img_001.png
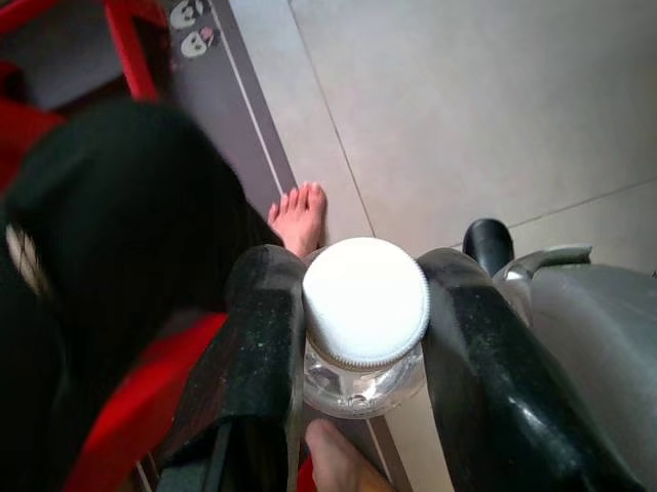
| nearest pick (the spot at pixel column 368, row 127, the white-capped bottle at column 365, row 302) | The white-capped bottle at column 365, row 302 |
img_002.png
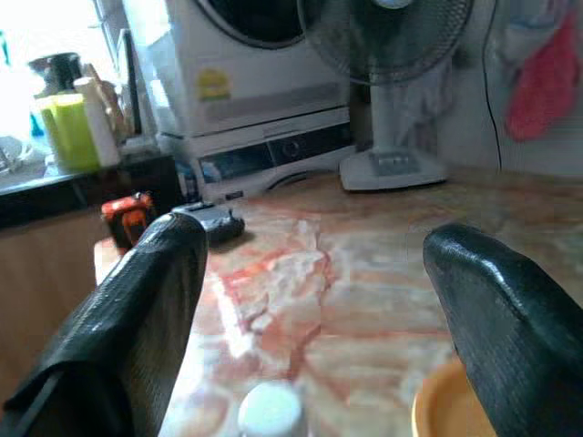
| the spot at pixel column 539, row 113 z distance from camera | 855 millimeters |
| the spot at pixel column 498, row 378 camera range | 69 millimeters |
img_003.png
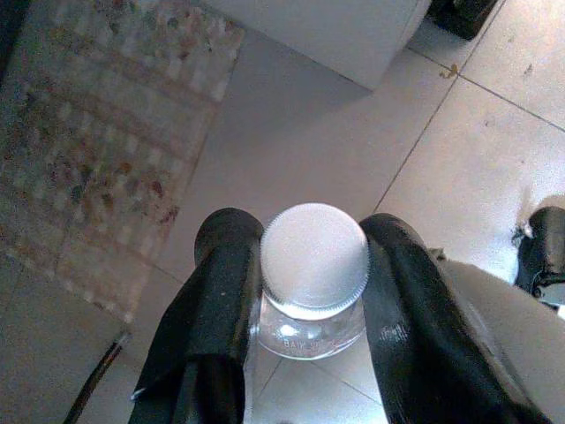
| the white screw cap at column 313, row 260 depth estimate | 88 millimeters |
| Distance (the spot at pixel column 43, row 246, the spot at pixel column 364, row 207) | 710 millimeters |
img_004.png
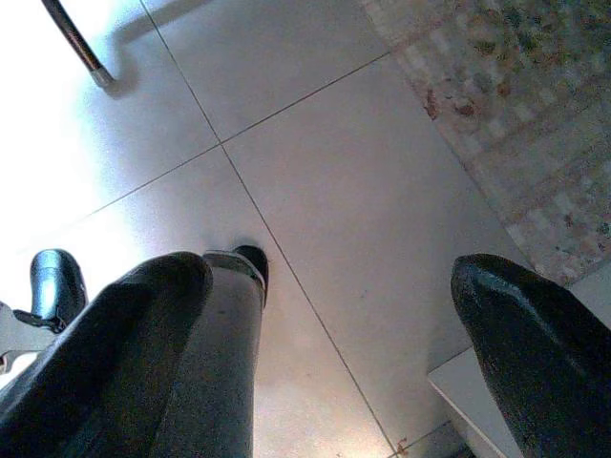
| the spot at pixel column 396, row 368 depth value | 650 millimeters |
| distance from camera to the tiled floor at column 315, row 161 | 641 millimeters |
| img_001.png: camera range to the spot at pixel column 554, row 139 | 620 millimeters |
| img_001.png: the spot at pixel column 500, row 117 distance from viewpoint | 633 millimeters |
